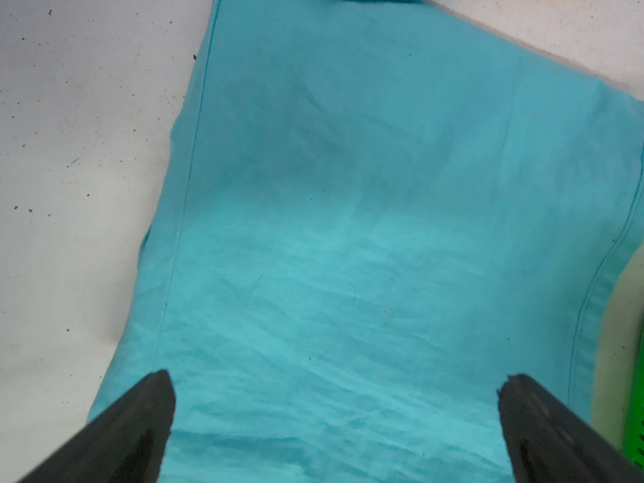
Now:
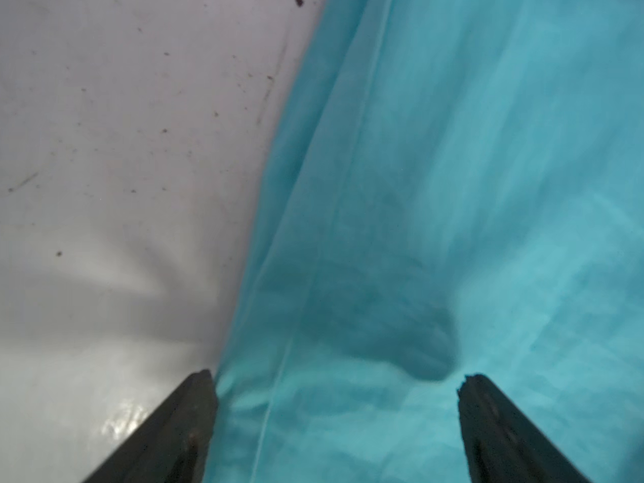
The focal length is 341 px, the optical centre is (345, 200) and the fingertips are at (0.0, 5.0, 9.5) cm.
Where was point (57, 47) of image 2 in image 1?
[87, 101]
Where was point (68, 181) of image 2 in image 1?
[91, 159]
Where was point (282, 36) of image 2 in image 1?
[188, 75]
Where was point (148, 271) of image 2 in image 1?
[129, 200]
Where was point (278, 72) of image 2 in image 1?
[187, 93]
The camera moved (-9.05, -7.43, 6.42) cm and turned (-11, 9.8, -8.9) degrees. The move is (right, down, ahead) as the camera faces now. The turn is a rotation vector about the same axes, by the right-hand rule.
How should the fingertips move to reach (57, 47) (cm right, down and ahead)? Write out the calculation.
In image 1: (87, 101)
Lens distortion: small
Corrected for the turn = (87, 101) rotated by (11, -9.8, 8.9) degrees = (-24, -58)
Disparity in y = -58 - 47 = -105 px
Pixels from centre = -58 - 200 = -258 px
Depth = (focal length · move down - pixels from centre · move ahead) / disparity = (341 · (-7.43) - (-258) · 6.42) / (-105) = (-2533.63 - (-1656.36)) / (-105) = -877.27 / (-105) = 8.4 cm
Right of the camera ≈ -7.1 cm
Down from the camera ≈ -3.5 cm
From the fingertips = (right, down, depth) - fingertips = (-7.1, -3.5, 8.4) - (0.0, 5.0, 9.5) = (-7.1, -8.5, -1.1) cm
Is that point where the fingertips would close? no
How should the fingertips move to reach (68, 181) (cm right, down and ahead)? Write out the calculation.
In image 1: (91, 159)
Lens distortion: small
Corrected for the turn = (91, 159) rotated by (11, -9.8, 8.9) degrees = (-17, 23)
Disparity in y = 23 - 181 = -158 px
Pixels from centre = 23 - 200 = -177 px
Depth = (focal length · move down - pixels from centre · move ahead) / disparity = (341 · (-7.43) - (-177) · 6.42) / (-158) = (-2533.63 - (-1136.34)) / (-158) = -1397.29 / (-158) = 8.8 cm
Right of the camera = (x - centre x) · depth / focal length = (68 - 345) · 8.8 / 341 = -7.1 cm
Down from the camera = (y - centre y) · depth / focal length = (181 - 200) · 8.8 / 341 = -0.5 cm
From the fingertips = (right, down, depth) - fingertips = (-7.1, -0.5, 8.8) - (0.0, 5.0, 9.5) = (-7.1, -5.5, -0.7) cm
Is that point where the fingertips would close? no
